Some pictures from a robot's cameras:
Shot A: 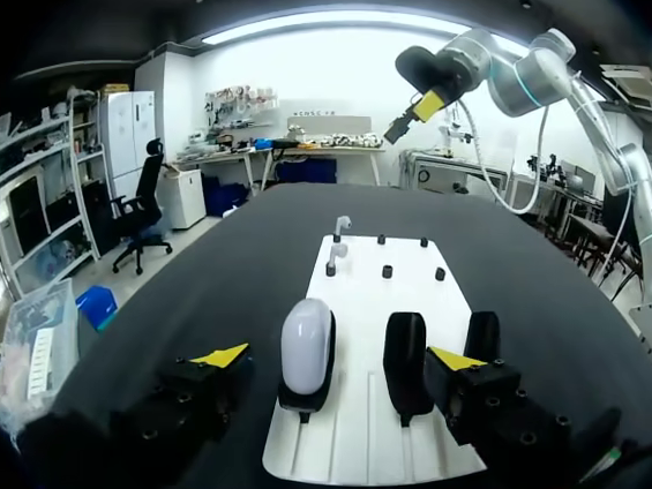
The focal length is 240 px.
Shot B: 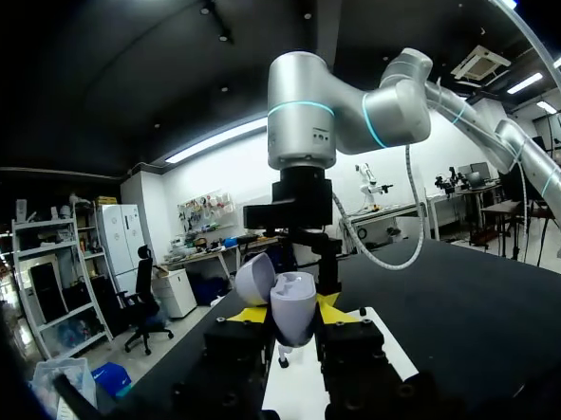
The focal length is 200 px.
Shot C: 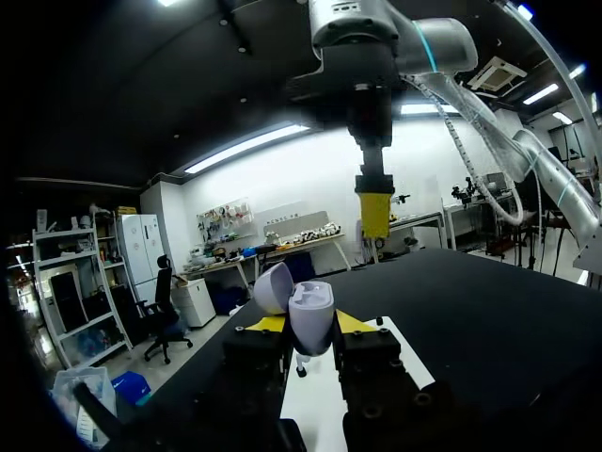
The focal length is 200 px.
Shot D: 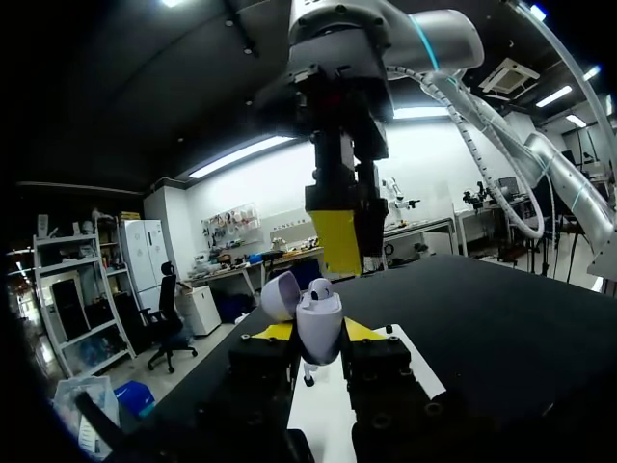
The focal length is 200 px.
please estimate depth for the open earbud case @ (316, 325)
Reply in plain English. In camera coordinates, the open earbud case @ (316, 325) has a depth of 9.6cm.
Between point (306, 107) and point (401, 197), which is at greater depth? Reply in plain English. Between point (306, 107) and point (401, 197), the more distant from the lens is point (401, 197).
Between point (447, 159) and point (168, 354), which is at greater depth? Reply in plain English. Comparing how far point (447, 159) and point (168, 354) are from the camera, the farther is point (447, 159).
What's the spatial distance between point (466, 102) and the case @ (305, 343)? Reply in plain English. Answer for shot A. The vector from point (466, 102) to the case @ (305, 343) has a length of 322.3cm.
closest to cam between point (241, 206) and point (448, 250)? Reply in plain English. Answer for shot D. Depth-wise, of point (241, 206) and point (448, 250), the nearer is point (448, 250).
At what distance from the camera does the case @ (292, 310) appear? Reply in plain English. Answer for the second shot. Measured from the camera, the case @ (292, 310) is 9.0cm away.
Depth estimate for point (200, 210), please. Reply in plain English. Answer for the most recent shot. Point (200, 210) sits 334.3cm from the camera.
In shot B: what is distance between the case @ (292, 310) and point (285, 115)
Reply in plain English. A string stretched from the case @ (292, 310) to point (285, 115) would measure 22.7cm.
